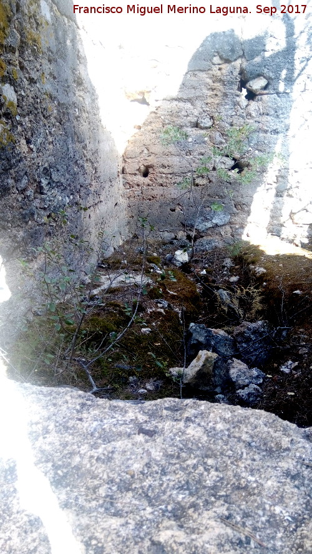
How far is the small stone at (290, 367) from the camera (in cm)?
261.3
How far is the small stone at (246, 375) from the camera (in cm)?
252.7
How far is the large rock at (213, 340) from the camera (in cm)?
282.4
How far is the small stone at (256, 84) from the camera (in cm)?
537.1
